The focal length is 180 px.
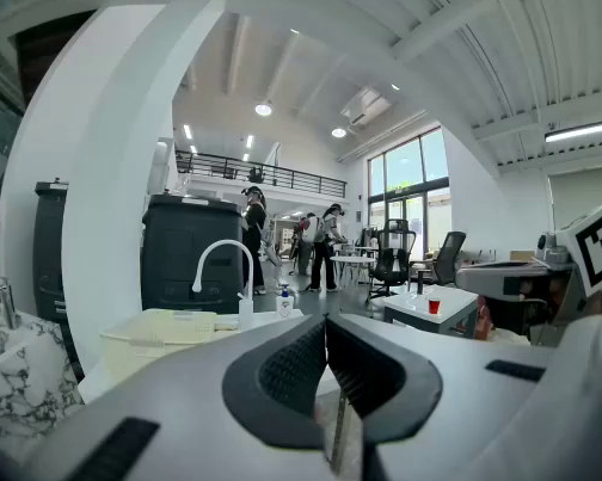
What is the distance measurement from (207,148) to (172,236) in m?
5.860

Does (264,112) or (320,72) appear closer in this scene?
(320,72)

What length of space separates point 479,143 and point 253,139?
6.171 m

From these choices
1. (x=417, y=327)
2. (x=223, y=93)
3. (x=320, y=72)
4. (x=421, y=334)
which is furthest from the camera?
(x=223, y=93)

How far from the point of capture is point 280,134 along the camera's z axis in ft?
18.535

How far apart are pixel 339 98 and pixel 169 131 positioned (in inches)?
188.93

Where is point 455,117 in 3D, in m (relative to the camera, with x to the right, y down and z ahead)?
(1.956, -1.554, 1.495)

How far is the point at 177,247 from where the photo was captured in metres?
0.841

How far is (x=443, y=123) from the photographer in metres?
1.583

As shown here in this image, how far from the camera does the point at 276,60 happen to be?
11.218 feet

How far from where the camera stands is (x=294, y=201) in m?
6.397

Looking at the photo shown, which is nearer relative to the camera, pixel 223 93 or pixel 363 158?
pixel 223 93

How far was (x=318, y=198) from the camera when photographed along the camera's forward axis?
671.0 centimetres

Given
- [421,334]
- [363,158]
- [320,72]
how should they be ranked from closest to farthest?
[421,334], [320,72], [363,158]

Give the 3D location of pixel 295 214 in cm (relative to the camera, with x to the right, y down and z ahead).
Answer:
(-20.5, -96.4, 660.5)

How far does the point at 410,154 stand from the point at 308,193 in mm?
3832

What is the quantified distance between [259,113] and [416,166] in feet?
17.679

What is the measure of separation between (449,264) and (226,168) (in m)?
6.268

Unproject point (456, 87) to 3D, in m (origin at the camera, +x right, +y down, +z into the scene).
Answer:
(1.698, -1.679, 1.138)

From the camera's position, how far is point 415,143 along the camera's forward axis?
15.014 ft

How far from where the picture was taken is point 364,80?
3.569 metres

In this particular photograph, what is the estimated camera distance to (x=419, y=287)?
1.144 m

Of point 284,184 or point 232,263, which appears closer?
point 232,263
